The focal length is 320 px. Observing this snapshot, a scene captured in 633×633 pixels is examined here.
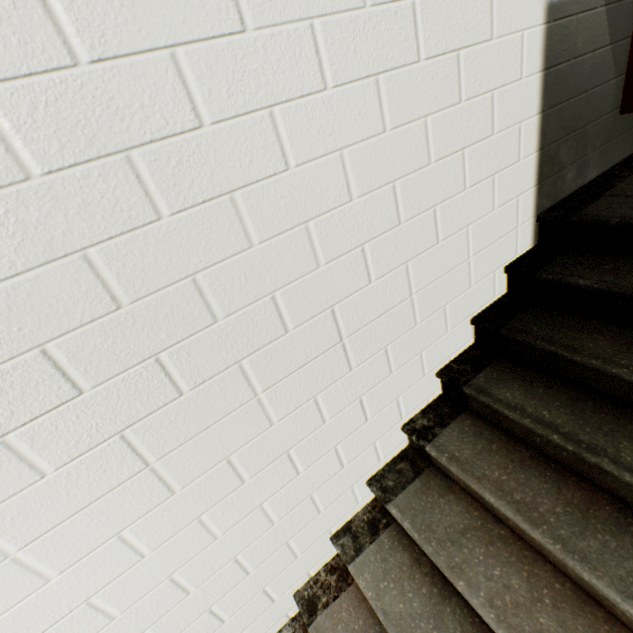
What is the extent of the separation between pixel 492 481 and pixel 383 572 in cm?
67

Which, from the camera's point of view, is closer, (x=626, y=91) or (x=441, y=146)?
(x=441, y=146)

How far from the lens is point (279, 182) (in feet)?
3.17

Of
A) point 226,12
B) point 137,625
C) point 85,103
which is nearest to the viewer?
point 85,103

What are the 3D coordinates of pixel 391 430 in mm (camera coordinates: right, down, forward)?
(395, 604, 1673)

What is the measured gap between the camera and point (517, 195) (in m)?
1.62

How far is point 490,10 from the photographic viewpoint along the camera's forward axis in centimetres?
118

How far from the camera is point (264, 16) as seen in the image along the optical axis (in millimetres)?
816

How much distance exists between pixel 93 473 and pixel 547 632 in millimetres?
1575

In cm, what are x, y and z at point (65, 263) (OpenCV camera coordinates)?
(-60, -13, 76)

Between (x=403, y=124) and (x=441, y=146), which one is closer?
(x=403, y=124)

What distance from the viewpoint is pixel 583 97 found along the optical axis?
1.65 m

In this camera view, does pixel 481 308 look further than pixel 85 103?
Yes

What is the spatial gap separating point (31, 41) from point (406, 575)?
2152 mm

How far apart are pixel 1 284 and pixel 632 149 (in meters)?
3.34

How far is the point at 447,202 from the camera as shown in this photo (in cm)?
137

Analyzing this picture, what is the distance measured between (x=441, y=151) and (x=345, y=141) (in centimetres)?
47

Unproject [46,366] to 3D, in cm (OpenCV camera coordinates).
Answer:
(-68, 13, 80)

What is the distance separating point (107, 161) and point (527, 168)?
1810mm

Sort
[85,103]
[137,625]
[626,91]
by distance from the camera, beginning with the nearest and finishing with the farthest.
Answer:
[85,103] < [137,625] < [626,91]

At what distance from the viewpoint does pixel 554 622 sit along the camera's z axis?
109cm

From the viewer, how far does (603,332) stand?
54.9 inches

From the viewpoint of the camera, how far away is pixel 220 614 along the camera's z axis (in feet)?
4.66
